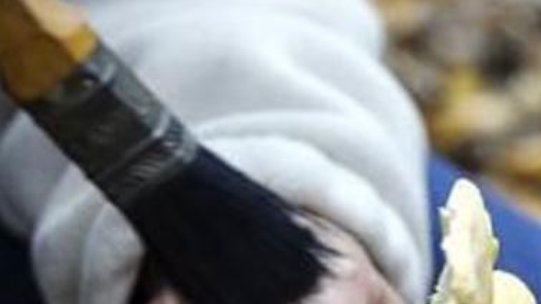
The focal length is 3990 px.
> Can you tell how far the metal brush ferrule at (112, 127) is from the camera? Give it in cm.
Roughly 94.5 cm.
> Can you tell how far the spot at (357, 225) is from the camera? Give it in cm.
Roughly 95.1 cm.
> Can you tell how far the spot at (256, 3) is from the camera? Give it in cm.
Roughly 102.1 cm.
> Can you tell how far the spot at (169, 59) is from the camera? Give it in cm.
Roughly 100.8 cm.
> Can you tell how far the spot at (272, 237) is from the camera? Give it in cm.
Roughly 92.6 cm.
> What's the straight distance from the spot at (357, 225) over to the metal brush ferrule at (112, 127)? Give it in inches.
Looks like 2.5 in.
